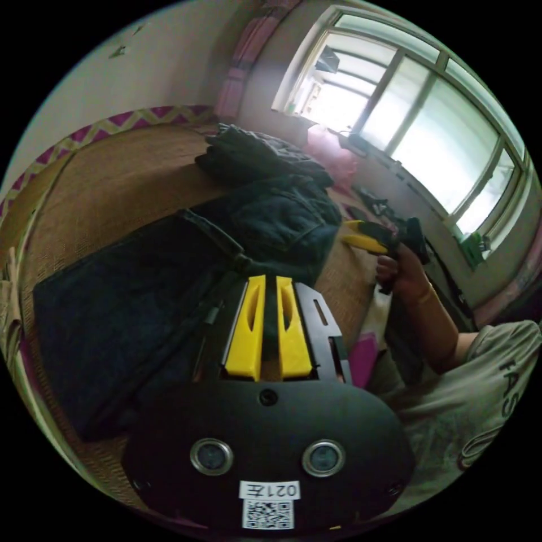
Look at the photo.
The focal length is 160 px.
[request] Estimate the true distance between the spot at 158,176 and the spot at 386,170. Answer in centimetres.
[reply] The distance is about 133.6 centimeters.
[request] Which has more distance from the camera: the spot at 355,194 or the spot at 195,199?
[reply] The spot at 355,194 lies farther out.
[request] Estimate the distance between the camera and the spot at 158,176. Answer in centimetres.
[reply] 36.6 centimeters.
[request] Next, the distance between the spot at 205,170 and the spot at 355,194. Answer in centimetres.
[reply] My estimate is 94.3 centimeters.
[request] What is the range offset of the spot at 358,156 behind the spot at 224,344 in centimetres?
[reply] The spot at 358,156 sits 78.1 centimeters further back.
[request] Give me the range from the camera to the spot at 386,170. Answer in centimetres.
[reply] It's 82.2 centimeters away.
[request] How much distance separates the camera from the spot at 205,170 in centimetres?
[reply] 44.5 centimeters, roughly.
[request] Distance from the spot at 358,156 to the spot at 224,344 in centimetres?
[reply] 134.0 centimeters or so.
